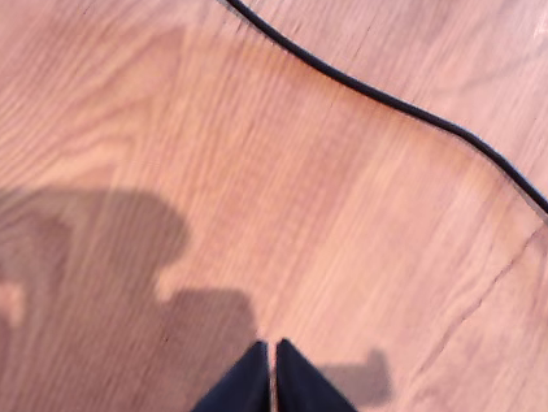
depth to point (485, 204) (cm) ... 26
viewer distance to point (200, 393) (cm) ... 23
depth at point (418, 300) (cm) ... 24
